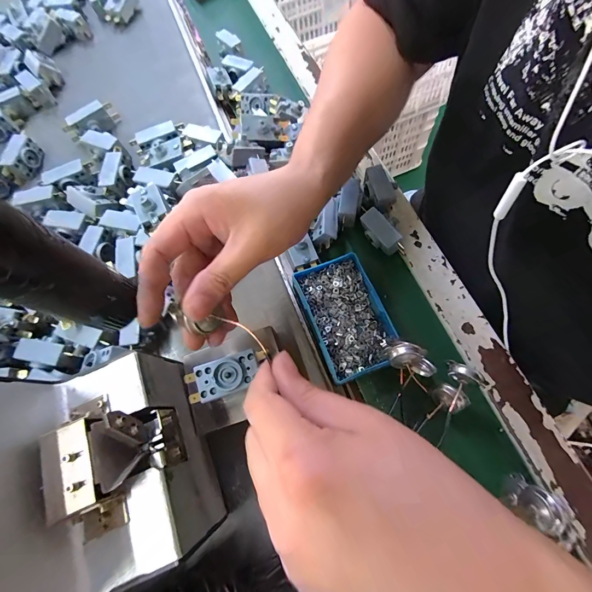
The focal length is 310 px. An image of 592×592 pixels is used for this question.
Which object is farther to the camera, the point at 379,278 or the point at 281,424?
the point at 379,278

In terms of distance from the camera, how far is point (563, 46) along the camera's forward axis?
0.564 ft

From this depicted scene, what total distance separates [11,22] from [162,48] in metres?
0.233

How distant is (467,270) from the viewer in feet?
1.027

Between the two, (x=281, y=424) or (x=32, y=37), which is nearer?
(x=281, y=424)

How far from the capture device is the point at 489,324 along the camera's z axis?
0.295 m

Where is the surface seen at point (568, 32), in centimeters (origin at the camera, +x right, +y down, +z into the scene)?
(14.7, -14.3, 16.7)

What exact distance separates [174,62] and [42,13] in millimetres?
217

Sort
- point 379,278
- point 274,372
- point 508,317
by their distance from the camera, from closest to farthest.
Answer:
point 274,372 → point 508,317 → point 379,278

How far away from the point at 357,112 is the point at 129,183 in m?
0.268

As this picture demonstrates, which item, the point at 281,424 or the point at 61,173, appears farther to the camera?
the point at 61,173

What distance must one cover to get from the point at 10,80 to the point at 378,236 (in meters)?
0.540

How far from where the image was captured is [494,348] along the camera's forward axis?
0.289 meters

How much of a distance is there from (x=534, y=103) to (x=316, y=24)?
0.964 m

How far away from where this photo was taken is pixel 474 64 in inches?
9.11

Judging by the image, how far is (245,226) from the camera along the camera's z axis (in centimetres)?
18.3

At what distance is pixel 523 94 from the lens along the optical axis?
0.199 meters

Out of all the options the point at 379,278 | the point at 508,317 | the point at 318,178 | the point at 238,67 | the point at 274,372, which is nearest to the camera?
the point at 274,372

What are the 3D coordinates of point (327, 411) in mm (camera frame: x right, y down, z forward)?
(15, 55, 148)

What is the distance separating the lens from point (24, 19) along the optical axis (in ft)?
1.487

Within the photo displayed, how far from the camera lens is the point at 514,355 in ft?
0.935

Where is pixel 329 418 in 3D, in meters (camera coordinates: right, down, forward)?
(0.015, 0.057, 0.144)

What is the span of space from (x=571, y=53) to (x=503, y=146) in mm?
63
